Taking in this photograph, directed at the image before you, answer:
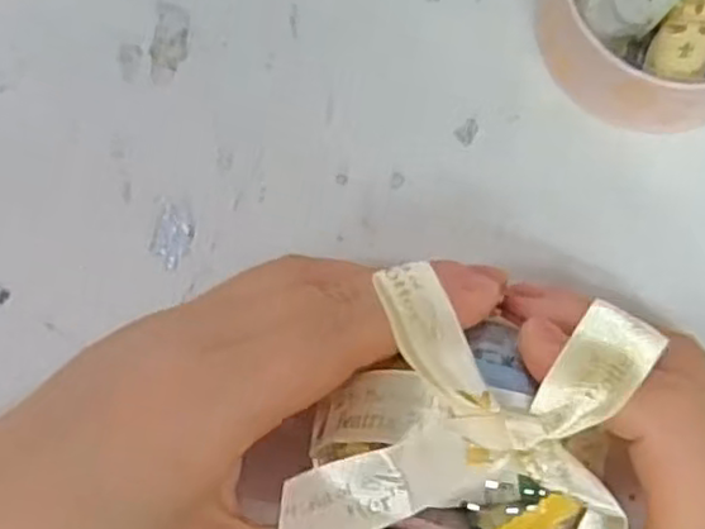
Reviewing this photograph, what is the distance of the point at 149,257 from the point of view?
0.942 ft

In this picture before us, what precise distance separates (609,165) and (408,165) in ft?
0.232

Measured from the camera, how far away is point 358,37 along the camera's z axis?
0.298m

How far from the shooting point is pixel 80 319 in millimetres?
283

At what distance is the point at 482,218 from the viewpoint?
11.34 inches

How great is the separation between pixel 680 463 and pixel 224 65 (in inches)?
7.83

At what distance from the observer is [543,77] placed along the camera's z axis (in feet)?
0.963

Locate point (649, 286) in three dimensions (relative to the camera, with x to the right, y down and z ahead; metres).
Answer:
(0.105, 0.007, 0.282)

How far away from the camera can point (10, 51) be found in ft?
0.985

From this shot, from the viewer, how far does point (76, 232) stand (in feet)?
0.950

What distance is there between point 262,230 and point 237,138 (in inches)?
1.24

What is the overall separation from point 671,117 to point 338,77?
115mm

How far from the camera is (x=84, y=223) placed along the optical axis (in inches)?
11.41

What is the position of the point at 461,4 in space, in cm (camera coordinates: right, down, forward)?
(4.0, -9.1, 30.0)

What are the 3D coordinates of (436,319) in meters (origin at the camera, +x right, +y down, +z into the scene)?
(0.020, 0.013, 0.193)

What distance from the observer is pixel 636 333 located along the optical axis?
0.182m

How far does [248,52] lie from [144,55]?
3.3 cm

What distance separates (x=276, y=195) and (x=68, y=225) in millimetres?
65
